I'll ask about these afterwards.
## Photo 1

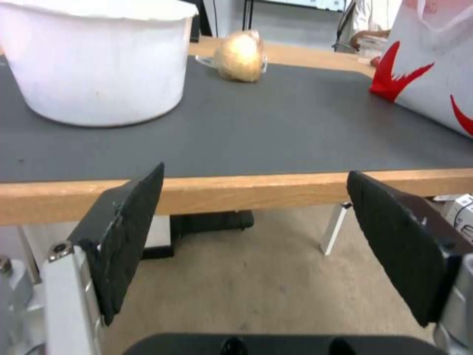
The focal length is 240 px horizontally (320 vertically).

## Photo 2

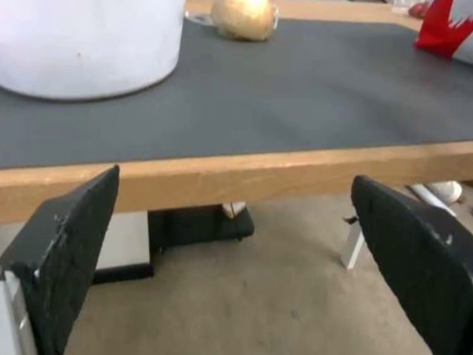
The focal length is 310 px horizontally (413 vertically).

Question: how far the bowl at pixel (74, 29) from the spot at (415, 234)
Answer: 24.6 centimeters

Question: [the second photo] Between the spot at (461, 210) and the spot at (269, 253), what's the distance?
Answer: 109.1 centimeters

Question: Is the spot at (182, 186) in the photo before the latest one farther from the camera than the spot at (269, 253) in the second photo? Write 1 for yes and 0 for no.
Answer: 0

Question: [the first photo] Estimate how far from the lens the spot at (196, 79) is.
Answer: 44.6 centimeters

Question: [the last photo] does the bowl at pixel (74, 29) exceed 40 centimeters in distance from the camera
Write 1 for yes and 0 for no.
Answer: 0

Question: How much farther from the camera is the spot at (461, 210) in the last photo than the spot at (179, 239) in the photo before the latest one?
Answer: 44.0 centimeters

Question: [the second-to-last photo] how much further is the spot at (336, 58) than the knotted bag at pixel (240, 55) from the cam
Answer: 37.8 centimeters

